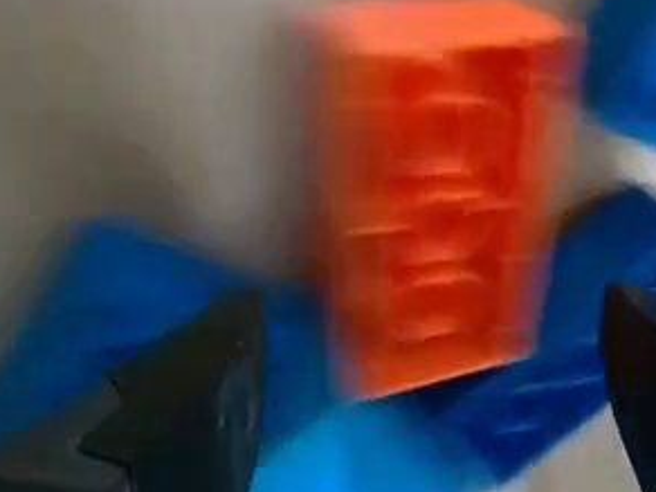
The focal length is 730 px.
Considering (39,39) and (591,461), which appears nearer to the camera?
(39,39)

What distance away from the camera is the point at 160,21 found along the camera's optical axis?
10.7cm

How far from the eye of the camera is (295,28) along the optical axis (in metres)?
0.113

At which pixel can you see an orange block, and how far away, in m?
(434, 189), 0.112 m

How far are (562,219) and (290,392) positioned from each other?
6.9 cm

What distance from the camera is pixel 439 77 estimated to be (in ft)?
0.337

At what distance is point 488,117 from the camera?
108mm

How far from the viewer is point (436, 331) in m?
0.127

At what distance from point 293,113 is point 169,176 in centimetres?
2.3

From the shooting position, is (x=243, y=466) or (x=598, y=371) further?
(x=598, y=371)

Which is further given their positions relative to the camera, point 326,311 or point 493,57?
point 326,311

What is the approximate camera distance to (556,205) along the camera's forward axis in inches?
5.99

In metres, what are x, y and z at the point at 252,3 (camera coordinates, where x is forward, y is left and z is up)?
(0.109, 0.011, 0.037)

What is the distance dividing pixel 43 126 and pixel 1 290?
3.1 centimetres

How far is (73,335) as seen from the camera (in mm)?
118

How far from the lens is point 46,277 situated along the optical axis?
0.410ft

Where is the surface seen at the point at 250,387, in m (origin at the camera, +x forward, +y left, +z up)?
(0.097, 0.010, -0.018)

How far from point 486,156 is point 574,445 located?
123mm
